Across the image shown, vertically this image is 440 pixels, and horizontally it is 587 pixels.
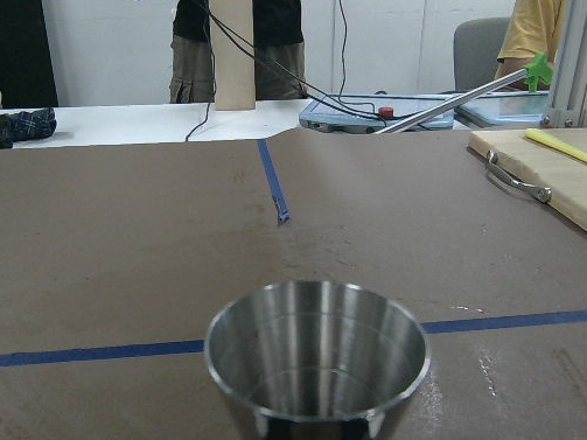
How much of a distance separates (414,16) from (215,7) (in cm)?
159.7

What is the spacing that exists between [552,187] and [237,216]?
0.883 ft

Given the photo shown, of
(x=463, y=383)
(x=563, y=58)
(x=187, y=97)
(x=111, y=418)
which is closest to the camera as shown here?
(x=111, y=418)

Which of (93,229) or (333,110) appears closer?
(93,229)

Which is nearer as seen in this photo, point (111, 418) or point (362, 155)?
point (111, 418)

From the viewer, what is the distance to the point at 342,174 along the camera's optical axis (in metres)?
0.549

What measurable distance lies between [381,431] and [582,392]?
0.596 feet

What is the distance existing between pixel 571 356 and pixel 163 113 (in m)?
1.068

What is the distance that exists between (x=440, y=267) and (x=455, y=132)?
1.143ft

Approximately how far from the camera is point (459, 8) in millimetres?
2515

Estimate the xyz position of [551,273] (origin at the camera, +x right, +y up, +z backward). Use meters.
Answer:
(0.174, -0.036, -0.373)

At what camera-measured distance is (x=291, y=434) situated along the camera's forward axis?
0.129 m

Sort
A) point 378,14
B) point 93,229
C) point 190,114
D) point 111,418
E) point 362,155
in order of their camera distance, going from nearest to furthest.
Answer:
1. point 111,418
2. point 93,229
3. point 362,155
4. point 190,114
5. point 378,14

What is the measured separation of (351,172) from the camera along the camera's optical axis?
556 mm

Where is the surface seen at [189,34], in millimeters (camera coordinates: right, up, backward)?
(-263, 469, -1362)

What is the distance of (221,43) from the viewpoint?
117.9 centimetres

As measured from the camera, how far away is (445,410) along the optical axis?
0.840ft

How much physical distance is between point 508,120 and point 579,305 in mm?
770

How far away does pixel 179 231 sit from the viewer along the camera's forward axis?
42.9 cm

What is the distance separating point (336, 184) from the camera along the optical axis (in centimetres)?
52.2

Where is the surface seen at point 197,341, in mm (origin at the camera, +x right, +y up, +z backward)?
(-54, -68, -302)

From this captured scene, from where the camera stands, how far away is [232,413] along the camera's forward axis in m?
0.139

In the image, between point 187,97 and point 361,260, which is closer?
point 361,260
